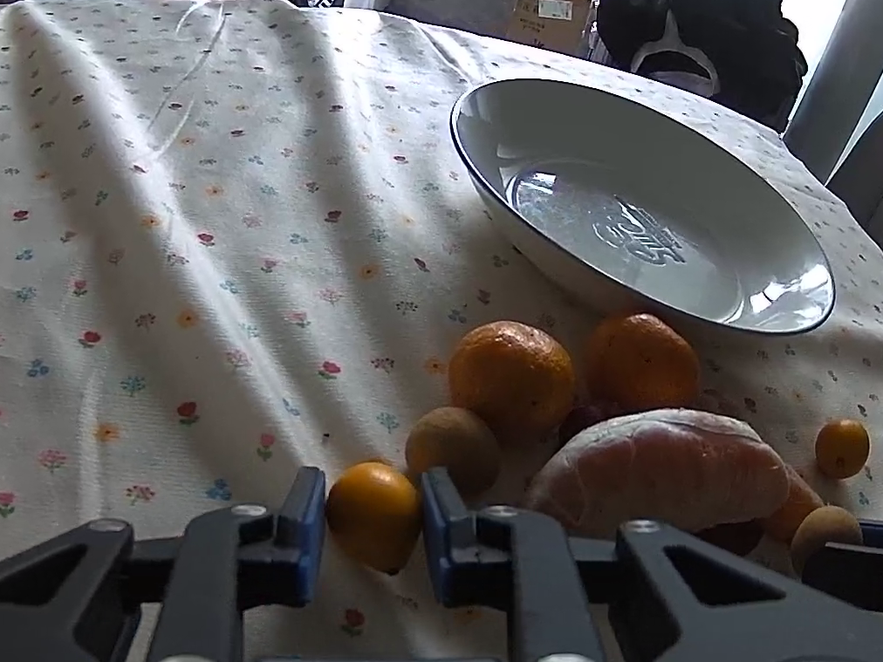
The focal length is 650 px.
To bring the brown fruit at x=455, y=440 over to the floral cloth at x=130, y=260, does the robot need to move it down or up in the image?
up
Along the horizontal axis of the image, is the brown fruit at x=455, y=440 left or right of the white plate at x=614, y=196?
left
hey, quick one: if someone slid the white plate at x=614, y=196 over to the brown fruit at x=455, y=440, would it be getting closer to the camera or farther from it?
closer
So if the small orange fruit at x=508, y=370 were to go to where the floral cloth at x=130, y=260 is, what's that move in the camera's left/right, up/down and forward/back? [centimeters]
12.9 cm left, 3.7 cm up, 3.7 cm forward
